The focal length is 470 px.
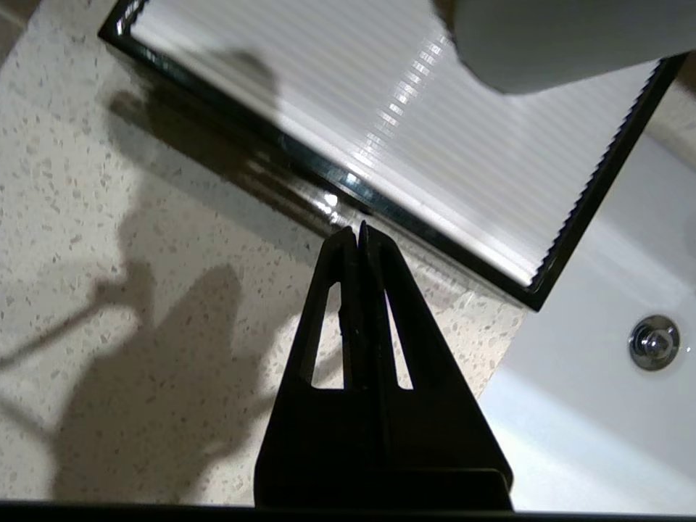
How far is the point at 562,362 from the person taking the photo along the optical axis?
17.89 inches

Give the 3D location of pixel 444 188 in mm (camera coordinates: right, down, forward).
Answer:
(40, -30, 201)

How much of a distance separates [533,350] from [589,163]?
0.868 feet

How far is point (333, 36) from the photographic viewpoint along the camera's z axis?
186mm

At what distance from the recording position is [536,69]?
172 millimetres

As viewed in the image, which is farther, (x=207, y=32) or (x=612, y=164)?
(x=612, y=164)

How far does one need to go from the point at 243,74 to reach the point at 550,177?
0.451 feet

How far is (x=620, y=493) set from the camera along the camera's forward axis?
484 mm

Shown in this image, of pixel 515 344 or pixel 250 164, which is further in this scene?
pixel 515 344

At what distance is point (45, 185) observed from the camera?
225mm

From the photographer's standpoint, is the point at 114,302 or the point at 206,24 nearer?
the point at 206,24

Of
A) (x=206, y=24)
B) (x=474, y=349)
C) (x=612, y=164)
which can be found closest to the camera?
(x=206, y=24)

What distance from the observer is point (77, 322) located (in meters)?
0.23

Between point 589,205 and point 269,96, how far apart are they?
14.8 centimetres

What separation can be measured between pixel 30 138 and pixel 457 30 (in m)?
0.20

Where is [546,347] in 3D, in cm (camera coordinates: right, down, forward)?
(18.2, 8.0, 44.6)

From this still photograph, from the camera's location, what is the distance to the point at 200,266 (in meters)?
0.24

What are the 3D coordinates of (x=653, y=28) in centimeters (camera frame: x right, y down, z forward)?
(7.5, -5.7, 12.2)

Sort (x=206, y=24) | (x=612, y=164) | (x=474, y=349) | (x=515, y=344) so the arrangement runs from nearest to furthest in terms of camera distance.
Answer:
(x=206, y=24) → (x=612, y=164) → (x=474, y=349) → (x=515, y=344)

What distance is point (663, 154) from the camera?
32.2 centimetres

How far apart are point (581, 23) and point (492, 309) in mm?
180

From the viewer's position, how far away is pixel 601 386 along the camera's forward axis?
47.1 cm

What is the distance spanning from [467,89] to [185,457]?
234mm
